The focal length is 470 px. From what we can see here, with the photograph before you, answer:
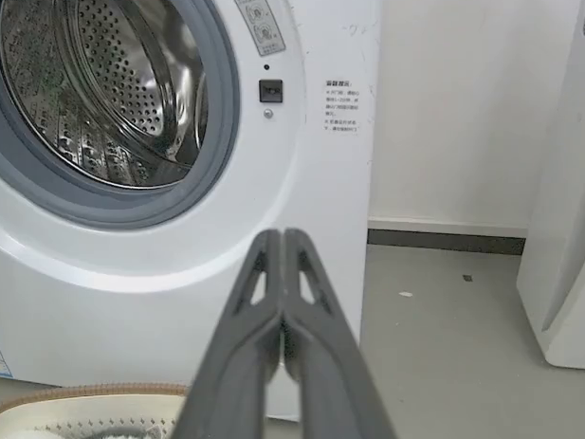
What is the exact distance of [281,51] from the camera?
420 mm

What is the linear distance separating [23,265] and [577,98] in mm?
779

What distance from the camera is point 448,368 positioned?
76.7 centimetres

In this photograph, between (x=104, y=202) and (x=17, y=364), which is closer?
(x=104, y=202)

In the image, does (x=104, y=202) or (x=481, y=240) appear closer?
(x=104, y=202)

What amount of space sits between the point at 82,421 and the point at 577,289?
687 millimetres

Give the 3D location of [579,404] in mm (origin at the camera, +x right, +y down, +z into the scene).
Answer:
(426, 274, 697)

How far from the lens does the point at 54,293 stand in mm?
594

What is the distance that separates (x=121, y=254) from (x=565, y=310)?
2.077ft

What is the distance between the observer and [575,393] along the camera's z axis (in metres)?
0.716

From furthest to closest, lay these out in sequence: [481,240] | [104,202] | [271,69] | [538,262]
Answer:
[481,240], [538,262], [104,202], [271,69]

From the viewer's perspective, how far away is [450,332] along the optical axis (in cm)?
83.8

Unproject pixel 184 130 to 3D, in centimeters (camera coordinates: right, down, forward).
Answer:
(-20.7, -17.1, 88.2)

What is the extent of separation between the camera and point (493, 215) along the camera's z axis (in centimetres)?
99.2

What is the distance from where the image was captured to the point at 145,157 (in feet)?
2.940

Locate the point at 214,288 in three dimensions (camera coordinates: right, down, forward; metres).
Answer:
(-0.091, 0.081, 0.544)

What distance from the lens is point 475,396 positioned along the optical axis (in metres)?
0.716

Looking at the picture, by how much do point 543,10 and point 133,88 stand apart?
737mm

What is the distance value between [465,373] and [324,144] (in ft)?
1.681

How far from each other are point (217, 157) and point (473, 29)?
595 mm

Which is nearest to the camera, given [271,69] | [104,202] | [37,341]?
[271,69]

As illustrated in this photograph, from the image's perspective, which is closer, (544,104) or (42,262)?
(42,262)

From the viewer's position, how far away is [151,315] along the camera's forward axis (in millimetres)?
584
